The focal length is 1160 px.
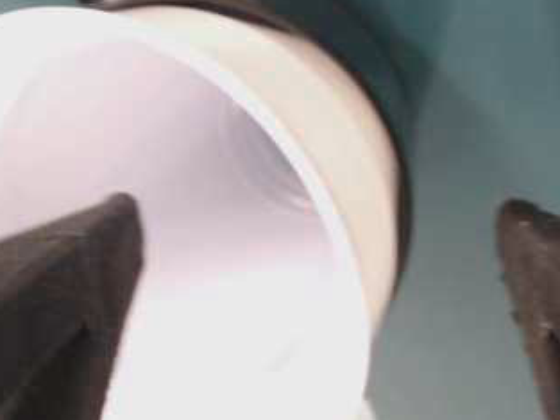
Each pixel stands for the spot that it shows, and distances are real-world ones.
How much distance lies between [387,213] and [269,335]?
5.1 cm

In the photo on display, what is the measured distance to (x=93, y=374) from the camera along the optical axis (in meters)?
0.147

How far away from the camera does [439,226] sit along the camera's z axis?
264mm

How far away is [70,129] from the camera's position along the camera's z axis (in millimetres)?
208

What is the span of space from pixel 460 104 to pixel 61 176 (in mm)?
92

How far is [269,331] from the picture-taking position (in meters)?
0.231

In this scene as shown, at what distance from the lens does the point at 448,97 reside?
0.833ft

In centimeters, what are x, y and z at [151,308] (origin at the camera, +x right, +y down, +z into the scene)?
(-2.5, 1.9, 22.6)

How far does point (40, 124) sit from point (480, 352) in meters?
0.123

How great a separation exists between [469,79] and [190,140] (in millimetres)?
62

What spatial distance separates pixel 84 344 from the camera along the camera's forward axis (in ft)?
0.476

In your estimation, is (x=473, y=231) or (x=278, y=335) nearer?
(x=278, y=335)

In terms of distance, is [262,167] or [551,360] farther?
[262,167]

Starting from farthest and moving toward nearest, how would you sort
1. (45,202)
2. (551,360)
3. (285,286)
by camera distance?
(285,286), (45,202), (551,360)

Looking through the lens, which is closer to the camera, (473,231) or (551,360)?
(551,360)

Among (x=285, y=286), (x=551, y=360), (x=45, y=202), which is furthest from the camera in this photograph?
(x=285, y=286)

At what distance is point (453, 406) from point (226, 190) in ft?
0.258

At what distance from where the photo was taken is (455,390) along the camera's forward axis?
27.6 centimetres

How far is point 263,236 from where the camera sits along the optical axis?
0.251 meters

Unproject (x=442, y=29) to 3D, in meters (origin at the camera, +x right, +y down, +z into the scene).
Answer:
(0.035, -0.039, 0.249)

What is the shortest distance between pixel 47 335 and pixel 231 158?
0.427 feet

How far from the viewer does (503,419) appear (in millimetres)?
277

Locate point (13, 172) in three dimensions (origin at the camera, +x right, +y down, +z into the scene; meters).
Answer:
(-0.045, -0.006, 0.199)
